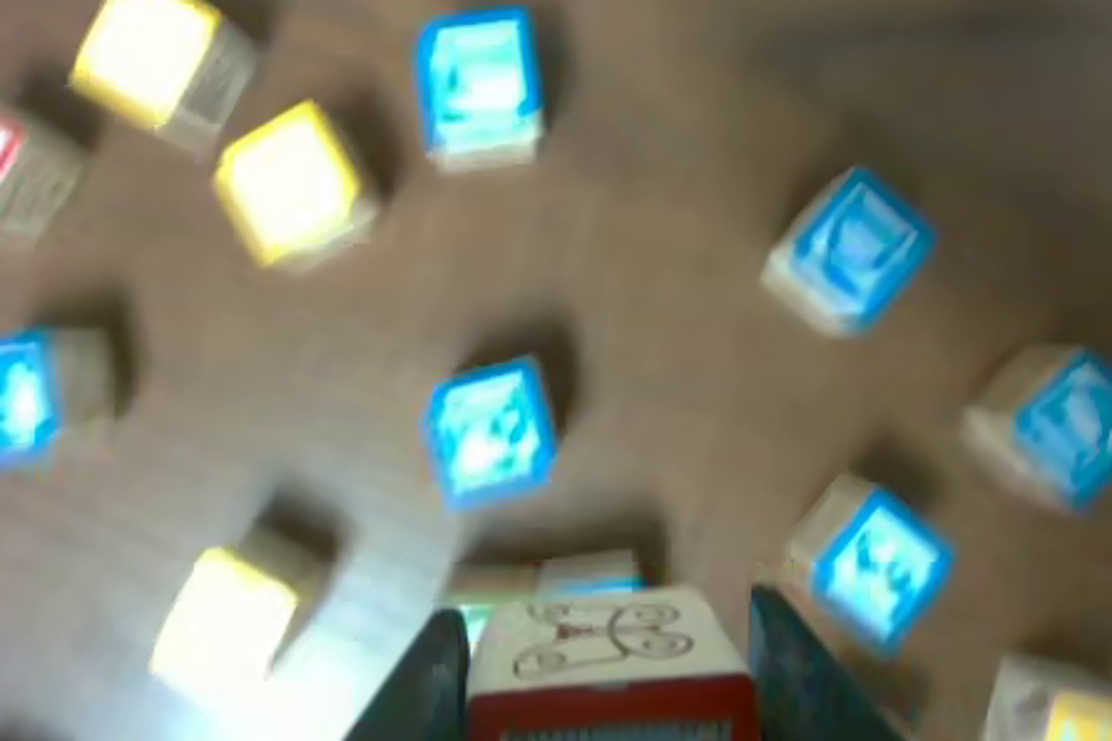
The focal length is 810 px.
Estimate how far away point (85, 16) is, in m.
0.249
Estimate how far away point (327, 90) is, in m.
0.250
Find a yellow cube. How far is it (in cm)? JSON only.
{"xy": [230, 620], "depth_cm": 22.6}
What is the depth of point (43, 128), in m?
0.250
